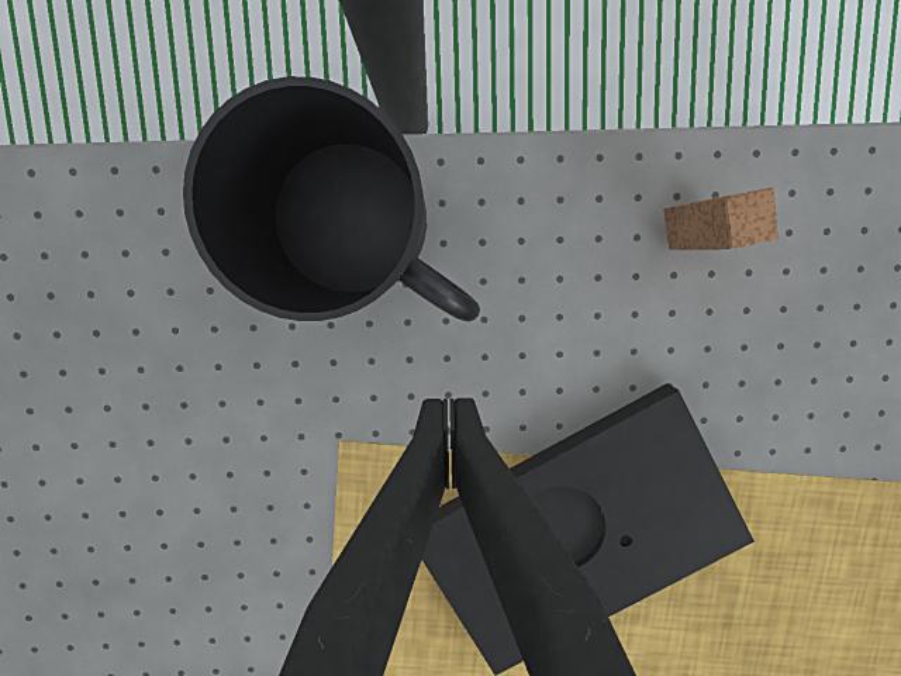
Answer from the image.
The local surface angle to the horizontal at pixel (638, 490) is 0°.
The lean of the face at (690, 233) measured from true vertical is 0°.
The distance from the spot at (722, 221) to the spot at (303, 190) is 20.0 centimetres.
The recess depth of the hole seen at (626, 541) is 0.4 centimetres.
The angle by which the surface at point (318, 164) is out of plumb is 90°.
